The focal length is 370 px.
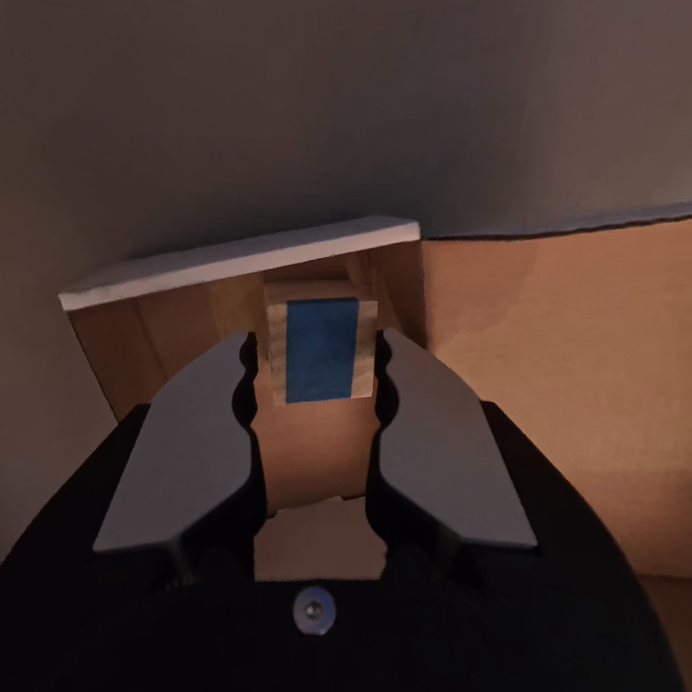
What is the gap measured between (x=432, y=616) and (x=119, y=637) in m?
0.041

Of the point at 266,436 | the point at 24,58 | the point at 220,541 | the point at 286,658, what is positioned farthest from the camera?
the point at 266,436

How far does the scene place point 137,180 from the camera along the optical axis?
134mm

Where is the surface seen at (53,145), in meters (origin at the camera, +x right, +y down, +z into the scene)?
(-0.104, -0.070, 0.124)

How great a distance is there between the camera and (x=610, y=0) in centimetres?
15.1

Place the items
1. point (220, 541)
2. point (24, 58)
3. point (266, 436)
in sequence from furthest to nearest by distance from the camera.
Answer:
point (266, 436) > point (24, 58) > point (220, 541)

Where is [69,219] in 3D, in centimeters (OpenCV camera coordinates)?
(-10.6, -4.8, 13.2)

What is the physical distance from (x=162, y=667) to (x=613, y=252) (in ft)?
0.439

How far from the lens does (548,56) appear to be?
152 mm

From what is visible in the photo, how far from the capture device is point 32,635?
4.6cm

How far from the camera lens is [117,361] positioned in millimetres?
116

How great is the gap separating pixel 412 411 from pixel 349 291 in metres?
0.060

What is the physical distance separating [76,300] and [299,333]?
0.216 ft

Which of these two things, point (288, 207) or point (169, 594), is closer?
point (169, 594)

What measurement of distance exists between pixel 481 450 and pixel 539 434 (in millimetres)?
63

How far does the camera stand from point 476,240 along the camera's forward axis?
10.9 centimetres

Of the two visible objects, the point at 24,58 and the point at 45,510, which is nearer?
the point at 45,510

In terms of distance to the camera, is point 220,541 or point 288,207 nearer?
point 220,541

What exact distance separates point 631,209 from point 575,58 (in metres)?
0.072

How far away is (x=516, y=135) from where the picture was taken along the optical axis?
6.32 inches

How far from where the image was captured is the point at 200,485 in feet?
0.228

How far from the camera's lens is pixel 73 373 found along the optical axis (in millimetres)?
152

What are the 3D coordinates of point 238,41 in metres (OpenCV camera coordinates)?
(-0.038, -0.105, 0.127)
